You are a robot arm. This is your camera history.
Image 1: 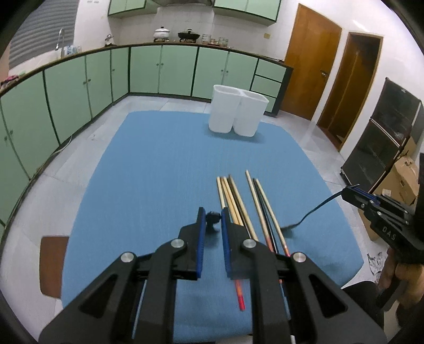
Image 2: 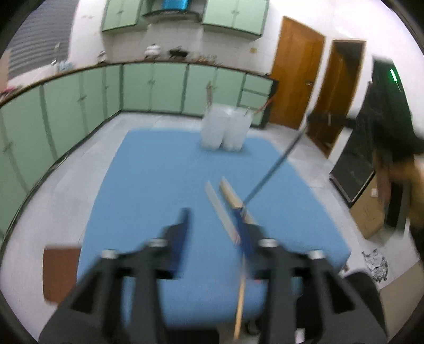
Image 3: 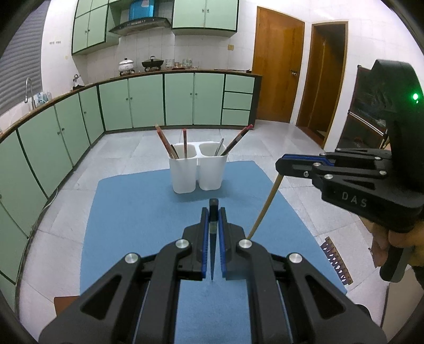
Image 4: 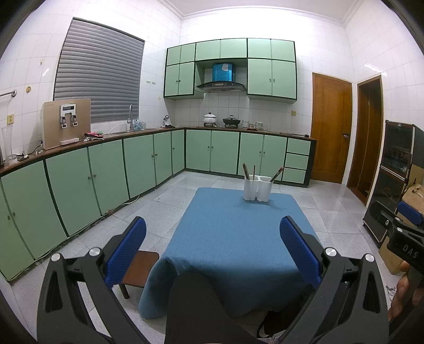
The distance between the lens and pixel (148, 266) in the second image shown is 2.5 in.
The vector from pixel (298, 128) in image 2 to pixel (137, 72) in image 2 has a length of 115.7 in.
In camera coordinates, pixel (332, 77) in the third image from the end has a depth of 76.2 in.
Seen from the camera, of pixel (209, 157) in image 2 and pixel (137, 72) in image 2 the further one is pixel (137, 72) in image 2.
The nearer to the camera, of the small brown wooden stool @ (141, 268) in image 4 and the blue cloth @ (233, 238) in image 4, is the blue cloth.
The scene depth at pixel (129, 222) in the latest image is 53.7 in.
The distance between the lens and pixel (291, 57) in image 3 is 77.6 in.
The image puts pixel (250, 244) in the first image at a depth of 2.9 in.
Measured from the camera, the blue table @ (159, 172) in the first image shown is 12.1 in away.
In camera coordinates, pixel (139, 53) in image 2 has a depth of 75.3 in.
